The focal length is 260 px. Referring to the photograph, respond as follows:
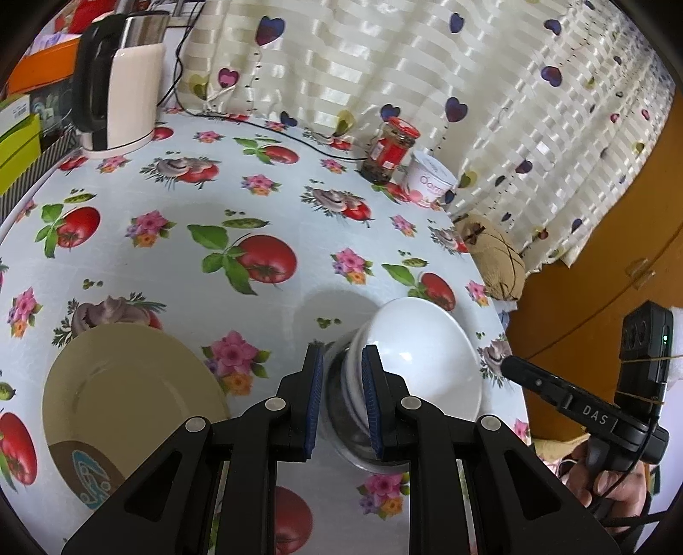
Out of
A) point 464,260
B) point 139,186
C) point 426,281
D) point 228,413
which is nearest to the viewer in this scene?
point 228,413

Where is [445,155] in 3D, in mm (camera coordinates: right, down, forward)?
(259, -323, 551)

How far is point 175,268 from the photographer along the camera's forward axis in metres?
0.219

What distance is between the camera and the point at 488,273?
62.8 centimetres

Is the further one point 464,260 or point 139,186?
point 464,260

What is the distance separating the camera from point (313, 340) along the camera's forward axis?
9.51 inches

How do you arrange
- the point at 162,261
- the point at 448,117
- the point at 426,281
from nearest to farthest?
1. the point at 162,261
2. the point at 426,281
3. the point at 448,117

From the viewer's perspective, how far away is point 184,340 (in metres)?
0.188

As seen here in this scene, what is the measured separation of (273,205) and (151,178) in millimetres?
182

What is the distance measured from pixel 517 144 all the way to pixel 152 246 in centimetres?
78.6

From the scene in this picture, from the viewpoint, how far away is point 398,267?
35.9cm

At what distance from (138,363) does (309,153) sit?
1.496 ft

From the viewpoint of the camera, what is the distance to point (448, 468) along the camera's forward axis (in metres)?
0.050

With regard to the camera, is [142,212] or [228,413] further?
[142,212]

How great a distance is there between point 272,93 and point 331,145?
0.587 feet

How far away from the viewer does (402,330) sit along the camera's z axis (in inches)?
7.54

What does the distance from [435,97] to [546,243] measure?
2.147ft

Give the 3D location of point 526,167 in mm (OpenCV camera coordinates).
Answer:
(584, -372, 607)

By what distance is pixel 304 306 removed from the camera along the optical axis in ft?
0.851

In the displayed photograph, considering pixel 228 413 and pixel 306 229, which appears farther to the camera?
pixel 306 229

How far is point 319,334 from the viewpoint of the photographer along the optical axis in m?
0.248

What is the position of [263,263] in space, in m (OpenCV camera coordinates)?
(-0.080, -0.025, 0.268)

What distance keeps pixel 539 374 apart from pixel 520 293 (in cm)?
64.8
